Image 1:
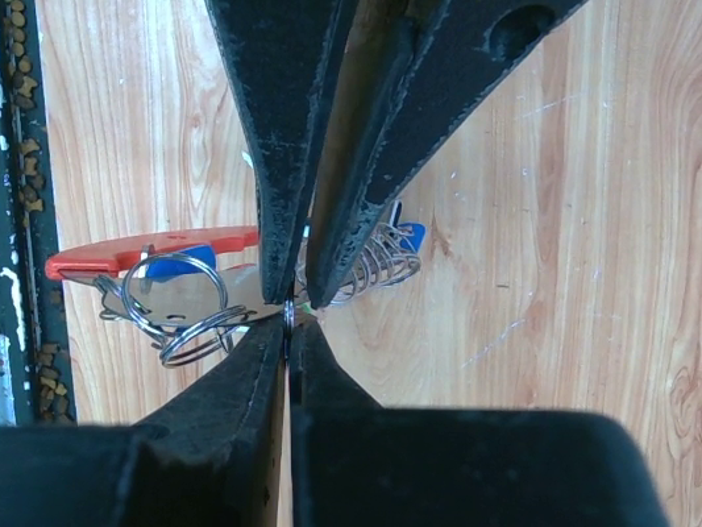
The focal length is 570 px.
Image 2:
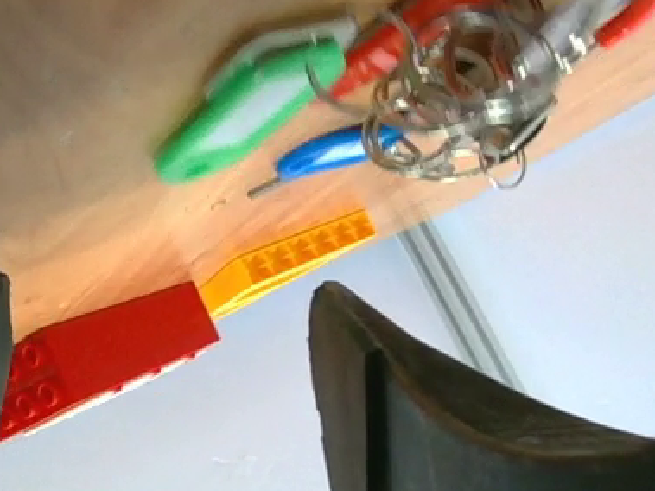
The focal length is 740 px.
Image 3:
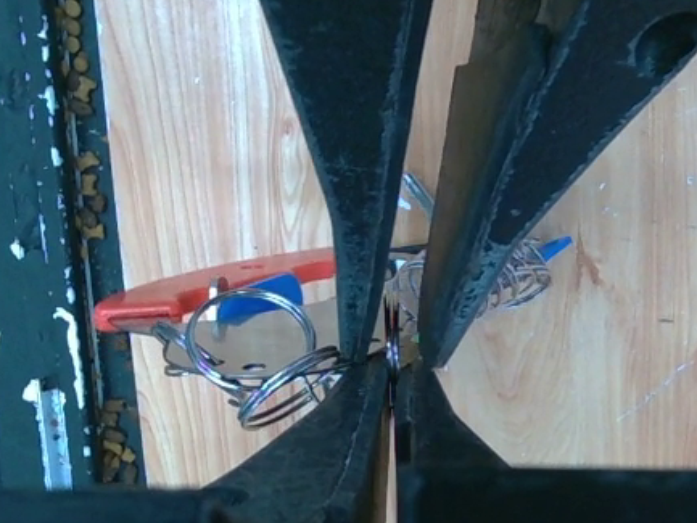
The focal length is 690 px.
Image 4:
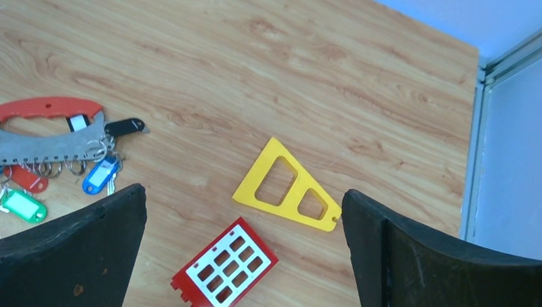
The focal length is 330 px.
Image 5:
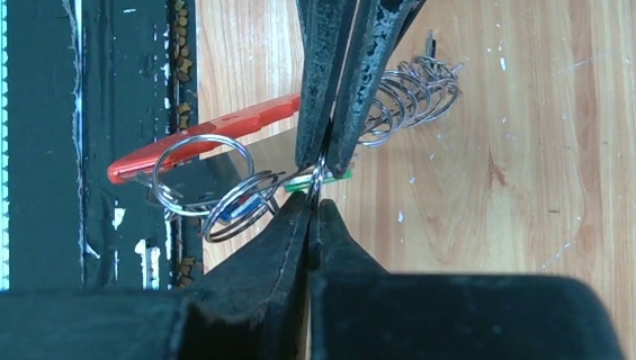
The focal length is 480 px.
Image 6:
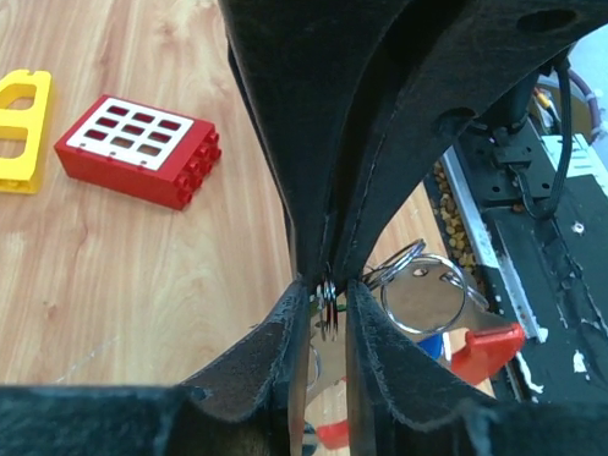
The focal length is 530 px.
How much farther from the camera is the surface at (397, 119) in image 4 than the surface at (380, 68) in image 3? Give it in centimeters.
41.9 cm
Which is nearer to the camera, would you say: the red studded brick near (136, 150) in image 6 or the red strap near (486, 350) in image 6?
the red strap
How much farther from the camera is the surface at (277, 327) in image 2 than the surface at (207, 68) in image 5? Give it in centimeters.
43.0 cm
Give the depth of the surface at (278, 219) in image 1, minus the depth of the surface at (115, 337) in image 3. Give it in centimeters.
-21.6 cm
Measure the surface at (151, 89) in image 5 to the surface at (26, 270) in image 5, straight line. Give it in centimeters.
15.6 cm
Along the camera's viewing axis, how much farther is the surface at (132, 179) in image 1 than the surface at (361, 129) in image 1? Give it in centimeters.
19.4 cm
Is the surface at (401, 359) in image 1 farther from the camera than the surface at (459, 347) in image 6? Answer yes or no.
yes
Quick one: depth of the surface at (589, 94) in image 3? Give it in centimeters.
7.6 cm
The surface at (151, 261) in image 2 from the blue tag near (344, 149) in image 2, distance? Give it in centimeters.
8.9 cm
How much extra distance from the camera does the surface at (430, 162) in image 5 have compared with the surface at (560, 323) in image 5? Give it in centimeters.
29.5 cm
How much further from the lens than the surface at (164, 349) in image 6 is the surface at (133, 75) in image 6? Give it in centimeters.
16.2 cm
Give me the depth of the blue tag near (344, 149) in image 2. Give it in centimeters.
20.4 cm
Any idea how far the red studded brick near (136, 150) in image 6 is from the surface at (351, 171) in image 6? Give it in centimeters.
30.0 cm
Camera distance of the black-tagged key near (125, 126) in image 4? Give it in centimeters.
38.0 cm
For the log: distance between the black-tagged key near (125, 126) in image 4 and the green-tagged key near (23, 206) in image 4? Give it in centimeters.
13.5 cm
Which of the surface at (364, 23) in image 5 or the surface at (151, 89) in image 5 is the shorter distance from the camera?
the surface at (364, 23) in image 5
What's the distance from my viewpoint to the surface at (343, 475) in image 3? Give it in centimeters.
8.3 cm
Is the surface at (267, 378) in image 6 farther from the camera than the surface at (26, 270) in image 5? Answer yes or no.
no
